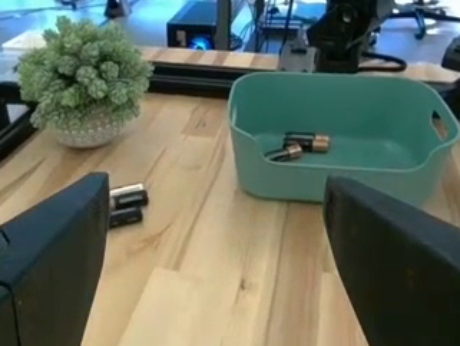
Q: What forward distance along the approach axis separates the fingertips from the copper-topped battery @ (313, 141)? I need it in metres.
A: 0.380 metres ahead.
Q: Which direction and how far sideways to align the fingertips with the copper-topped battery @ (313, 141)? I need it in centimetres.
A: Roughly 13.7 centimetres to the right.
